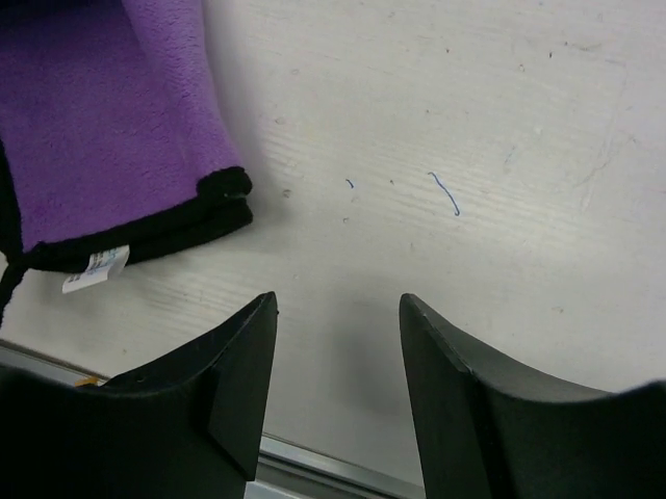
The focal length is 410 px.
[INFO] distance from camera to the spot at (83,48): 19.6 cm
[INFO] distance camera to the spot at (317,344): 19.6 cm
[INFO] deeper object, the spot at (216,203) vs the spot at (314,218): the spot at (314,218)
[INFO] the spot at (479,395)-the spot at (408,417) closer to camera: the spot at (479,395)
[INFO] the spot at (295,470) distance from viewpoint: 19.3 cm
